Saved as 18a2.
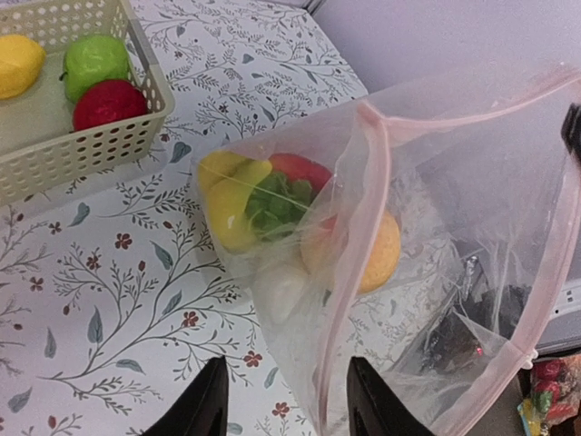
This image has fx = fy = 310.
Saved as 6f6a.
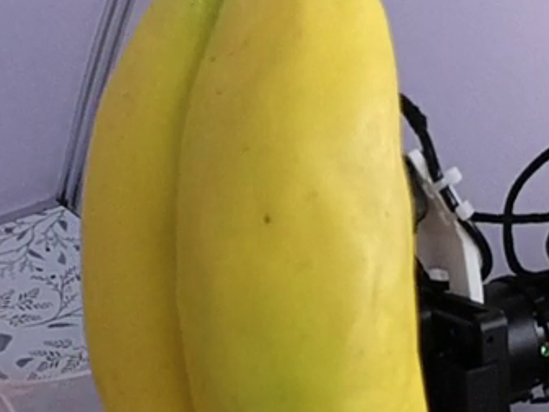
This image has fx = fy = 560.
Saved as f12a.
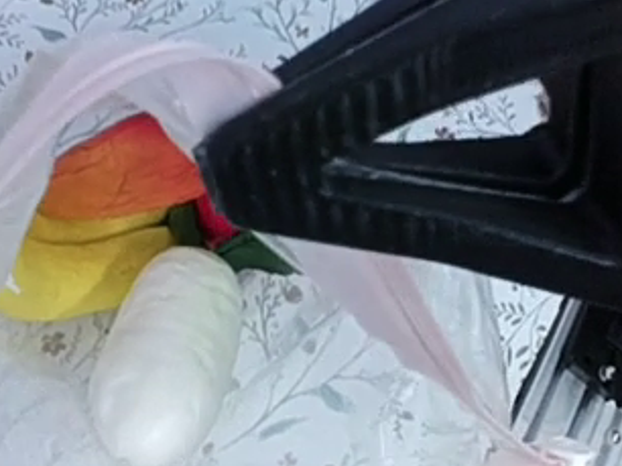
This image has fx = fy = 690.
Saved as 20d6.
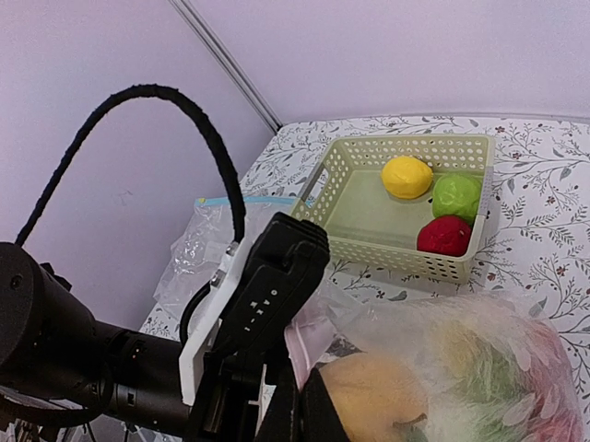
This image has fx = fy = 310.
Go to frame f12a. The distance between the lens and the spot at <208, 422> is 0.278 metres.
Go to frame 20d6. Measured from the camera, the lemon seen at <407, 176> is 0.455 metres away.
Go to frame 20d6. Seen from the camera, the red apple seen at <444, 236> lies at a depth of 0.341 metres.
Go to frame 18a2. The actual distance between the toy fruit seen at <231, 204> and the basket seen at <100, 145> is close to 0.128 metres.
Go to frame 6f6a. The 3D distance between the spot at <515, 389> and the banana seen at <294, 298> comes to 0.203 metres.
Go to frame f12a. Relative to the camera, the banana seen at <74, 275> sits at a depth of 0.326 metres.
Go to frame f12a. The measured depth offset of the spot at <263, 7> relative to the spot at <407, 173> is 0.396 metres.
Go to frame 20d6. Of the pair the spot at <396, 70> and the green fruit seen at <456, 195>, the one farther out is the spot at <396, 70>.
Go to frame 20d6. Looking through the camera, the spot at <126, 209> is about 0.671 metres away.
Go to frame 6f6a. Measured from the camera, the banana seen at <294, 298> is 0.064 metres away.
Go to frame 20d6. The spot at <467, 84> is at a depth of 0.499 metres.
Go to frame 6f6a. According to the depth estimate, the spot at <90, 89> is 0.855 metres from the camera.
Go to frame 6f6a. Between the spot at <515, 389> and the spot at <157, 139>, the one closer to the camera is the spot at <157, 139>.
